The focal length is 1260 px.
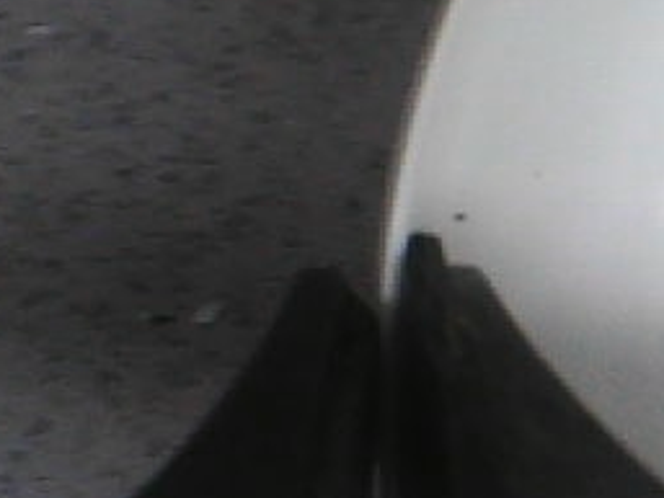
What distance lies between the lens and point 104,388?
24.6 centimetres

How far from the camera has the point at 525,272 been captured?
14.9cm

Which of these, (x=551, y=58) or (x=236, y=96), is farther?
(x=236, y=96)

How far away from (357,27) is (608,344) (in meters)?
0.116

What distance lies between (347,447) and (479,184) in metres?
0.053

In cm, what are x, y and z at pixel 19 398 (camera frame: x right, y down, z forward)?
(-5.8, 2.7, 24.4)

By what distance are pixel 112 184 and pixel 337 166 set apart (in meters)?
0.044

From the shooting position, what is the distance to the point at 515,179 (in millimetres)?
146

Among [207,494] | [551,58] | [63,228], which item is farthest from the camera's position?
[63,228]

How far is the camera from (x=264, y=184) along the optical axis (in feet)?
0.818

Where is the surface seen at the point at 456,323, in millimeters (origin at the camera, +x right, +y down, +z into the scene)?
(10, 6, 107)

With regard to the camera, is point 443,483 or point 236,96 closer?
point 443,483

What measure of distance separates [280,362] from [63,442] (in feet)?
0.497

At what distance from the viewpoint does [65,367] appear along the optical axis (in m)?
0.245

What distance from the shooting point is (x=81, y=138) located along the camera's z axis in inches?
9.71

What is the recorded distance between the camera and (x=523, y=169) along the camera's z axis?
0.146 metres

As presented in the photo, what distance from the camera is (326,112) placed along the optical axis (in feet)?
0.823

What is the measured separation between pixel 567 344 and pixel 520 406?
0.061 meters

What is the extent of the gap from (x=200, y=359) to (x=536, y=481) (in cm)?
16.9

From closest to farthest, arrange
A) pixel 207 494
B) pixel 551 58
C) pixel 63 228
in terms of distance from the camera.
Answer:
1. pixel 207 494
2. pixel 551 58
3. pixel 63 228

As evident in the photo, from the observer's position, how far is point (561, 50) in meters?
0.145

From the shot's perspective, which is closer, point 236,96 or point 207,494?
point 207,494

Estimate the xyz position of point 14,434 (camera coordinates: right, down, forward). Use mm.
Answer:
(-58, 33, 244)
